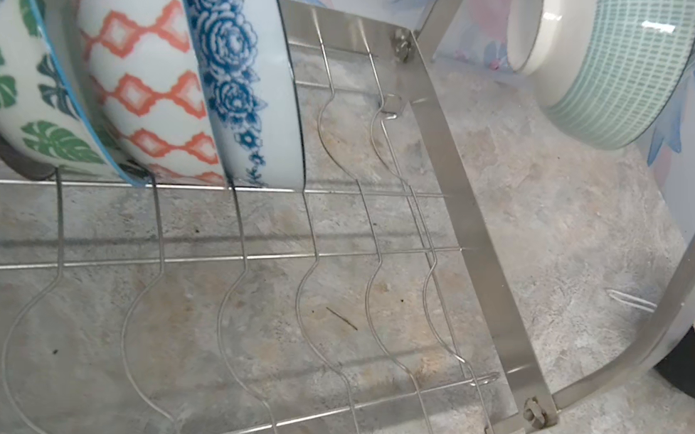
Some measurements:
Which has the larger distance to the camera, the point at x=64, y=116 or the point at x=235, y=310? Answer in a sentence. Checking the point at x=64, y=116 against the point at x=235, y=310, the farther from the camera turns out to be the point at x=235, y=310.
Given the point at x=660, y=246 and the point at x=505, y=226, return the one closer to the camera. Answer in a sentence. Between the point at x=660, y=246 and the point at x=505, y=226, the lens is nearest to the point at x=505, y=226.
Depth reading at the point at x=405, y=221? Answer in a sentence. The camera is separated from the point at x=405, y=221 by 36.5 cm.
